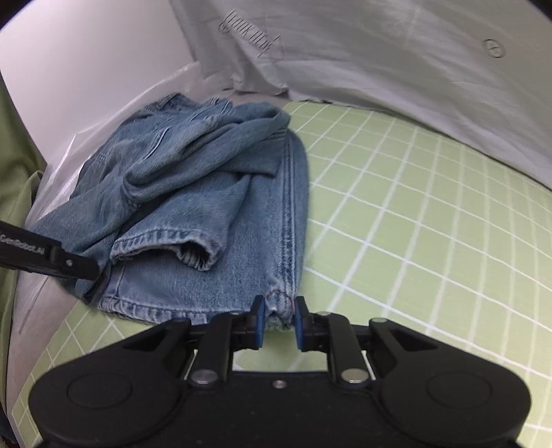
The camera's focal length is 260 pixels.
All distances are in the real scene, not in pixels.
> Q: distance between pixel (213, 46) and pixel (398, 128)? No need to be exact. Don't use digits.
sixteen inches
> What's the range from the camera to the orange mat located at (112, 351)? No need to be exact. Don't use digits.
no orange mat in view
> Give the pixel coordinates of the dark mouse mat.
not in the image
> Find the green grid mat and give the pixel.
(431, 241)
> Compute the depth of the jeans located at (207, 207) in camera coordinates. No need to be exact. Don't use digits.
eight inches
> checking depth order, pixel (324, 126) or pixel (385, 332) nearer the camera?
pixel (385, 332)
